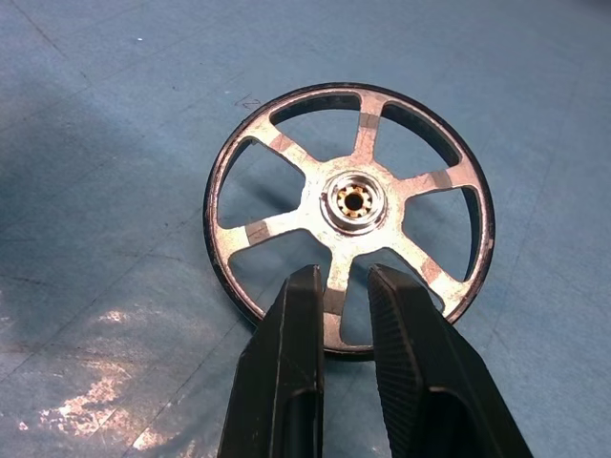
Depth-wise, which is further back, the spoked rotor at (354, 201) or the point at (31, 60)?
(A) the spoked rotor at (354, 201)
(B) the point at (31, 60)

(B) the point at (31, 60)

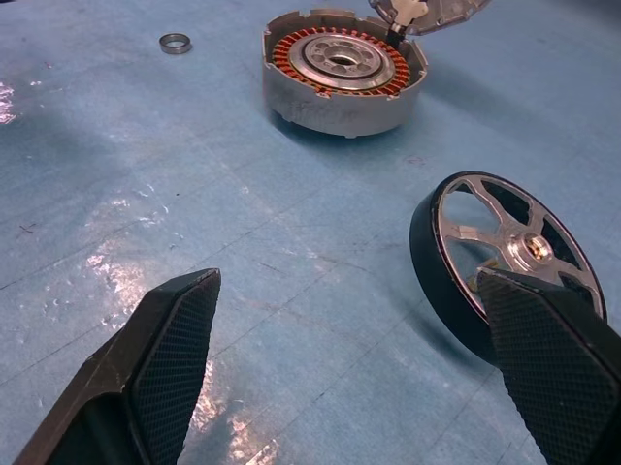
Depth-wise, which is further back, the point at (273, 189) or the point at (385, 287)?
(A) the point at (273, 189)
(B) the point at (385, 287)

(A) the point at (273, 189)

